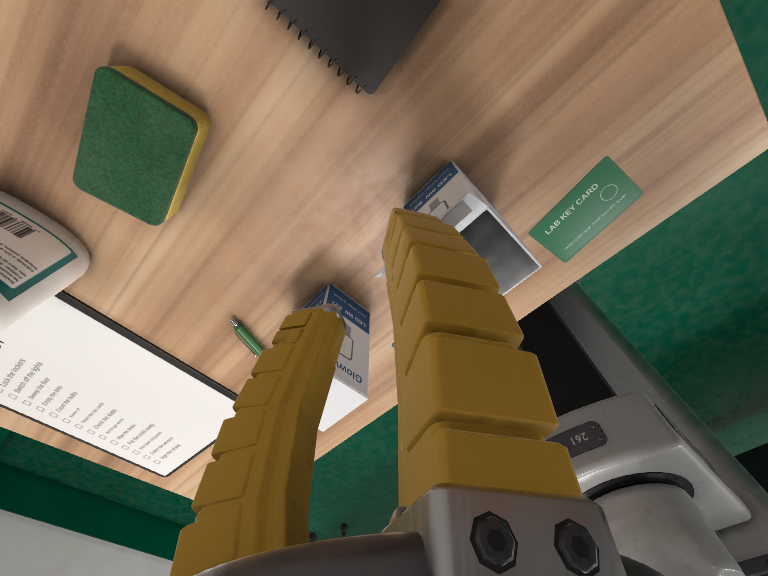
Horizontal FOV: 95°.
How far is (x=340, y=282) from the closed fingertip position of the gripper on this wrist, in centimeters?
21.6

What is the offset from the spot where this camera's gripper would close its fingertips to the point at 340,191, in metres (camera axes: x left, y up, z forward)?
(0.039, 0.090, 0.162)

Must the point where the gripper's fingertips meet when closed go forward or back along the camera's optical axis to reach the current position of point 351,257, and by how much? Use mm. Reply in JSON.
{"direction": "forward", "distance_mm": 196}

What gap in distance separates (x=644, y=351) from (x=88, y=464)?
3.01 metres

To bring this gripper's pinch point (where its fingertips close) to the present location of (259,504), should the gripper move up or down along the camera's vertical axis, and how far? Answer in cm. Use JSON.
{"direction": "down", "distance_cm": 4.1}

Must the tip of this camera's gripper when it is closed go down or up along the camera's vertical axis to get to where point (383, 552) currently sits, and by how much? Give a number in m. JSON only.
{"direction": "down", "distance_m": 0.018}

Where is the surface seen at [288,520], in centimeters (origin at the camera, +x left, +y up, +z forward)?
(2.1, -5.1, 7.8)

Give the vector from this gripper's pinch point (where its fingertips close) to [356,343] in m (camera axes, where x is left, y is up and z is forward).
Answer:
(0.026, -0.041, 0.174)

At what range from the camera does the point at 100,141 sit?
0.816 feet

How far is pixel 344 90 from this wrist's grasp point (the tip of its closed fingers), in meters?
0.20

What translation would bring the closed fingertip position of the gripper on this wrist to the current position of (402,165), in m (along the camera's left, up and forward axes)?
(-0.014, 0.109, 0.151)

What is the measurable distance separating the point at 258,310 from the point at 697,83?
1.370ft

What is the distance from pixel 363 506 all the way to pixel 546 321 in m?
2.01

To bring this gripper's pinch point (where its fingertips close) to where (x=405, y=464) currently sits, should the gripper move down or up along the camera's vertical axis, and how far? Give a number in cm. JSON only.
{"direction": "down", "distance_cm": 1.9}

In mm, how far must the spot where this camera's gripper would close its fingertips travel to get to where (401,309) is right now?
68

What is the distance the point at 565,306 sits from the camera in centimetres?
94.3

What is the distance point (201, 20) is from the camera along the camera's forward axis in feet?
0.78

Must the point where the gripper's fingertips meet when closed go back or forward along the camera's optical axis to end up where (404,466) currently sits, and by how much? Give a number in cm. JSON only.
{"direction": "back", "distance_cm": 8.7}

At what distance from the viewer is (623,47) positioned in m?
0.25

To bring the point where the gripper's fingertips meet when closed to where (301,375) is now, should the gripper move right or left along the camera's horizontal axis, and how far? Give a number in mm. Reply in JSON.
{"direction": "left", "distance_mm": 28}
